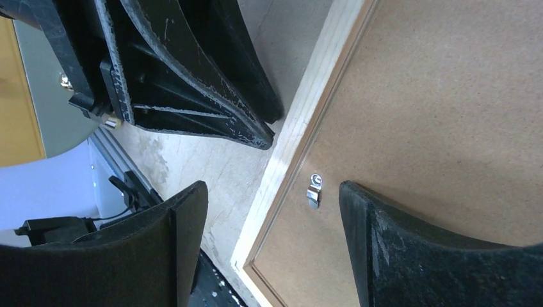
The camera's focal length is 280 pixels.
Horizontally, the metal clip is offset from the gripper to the right.
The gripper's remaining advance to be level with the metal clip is 0.009 m.
